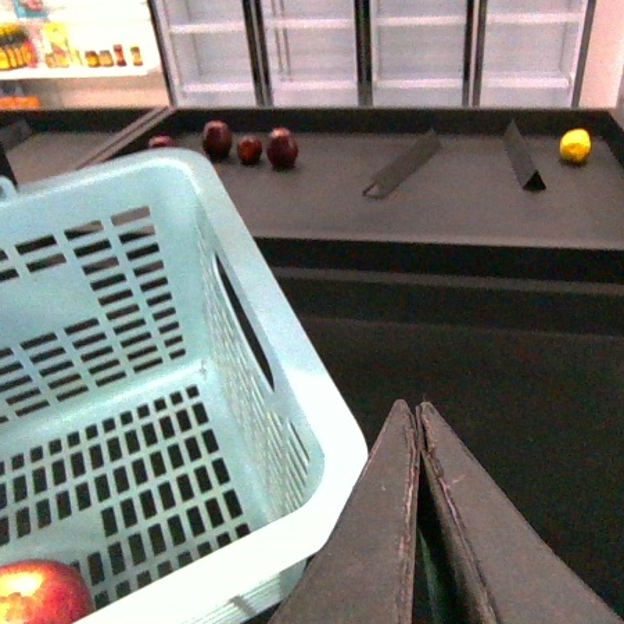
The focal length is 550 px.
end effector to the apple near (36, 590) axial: 0.106 m.
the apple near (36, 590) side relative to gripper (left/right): Left.
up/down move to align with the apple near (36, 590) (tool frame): 0.225 m down.
